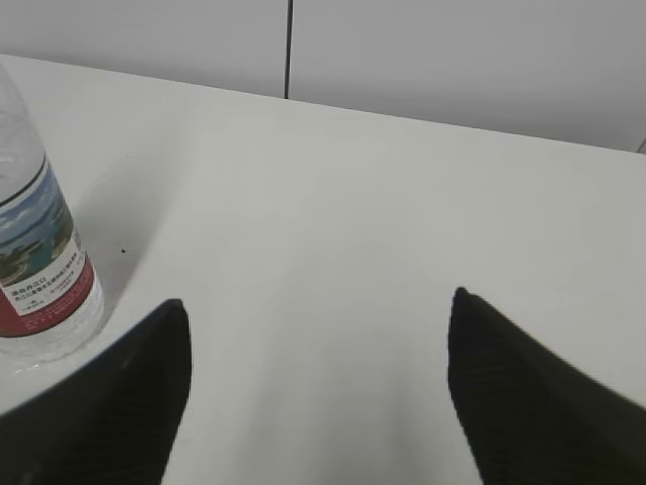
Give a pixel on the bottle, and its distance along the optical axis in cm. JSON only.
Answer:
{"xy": [39, 274], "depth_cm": 22.6}

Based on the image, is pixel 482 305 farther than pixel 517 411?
Yes

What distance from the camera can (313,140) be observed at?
442 mm

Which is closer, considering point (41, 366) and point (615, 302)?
point (41, 366)

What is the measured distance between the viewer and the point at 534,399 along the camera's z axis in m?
0.079

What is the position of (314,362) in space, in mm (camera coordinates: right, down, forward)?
(-6, 80, 287)

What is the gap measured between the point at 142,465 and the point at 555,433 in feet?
0.231

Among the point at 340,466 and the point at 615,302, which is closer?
the point at 340,466

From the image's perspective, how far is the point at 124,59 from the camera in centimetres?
50.2

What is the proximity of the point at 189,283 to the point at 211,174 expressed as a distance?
0.111 metres

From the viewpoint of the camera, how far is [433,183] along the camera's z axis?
1.367 ft

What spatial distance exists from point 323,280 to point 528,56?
302mm

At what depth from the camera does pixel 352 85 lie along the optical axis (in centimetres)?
50.0

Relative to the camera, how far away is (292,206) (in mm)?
381

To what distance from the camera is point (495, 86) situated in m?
0.489

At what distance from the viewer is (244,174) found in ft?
1.319

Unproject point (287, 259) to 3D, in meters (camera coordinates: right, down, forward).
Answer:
(-0.026, 0.024, 0.342)

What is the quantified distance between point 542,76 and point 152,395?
48.4 cm
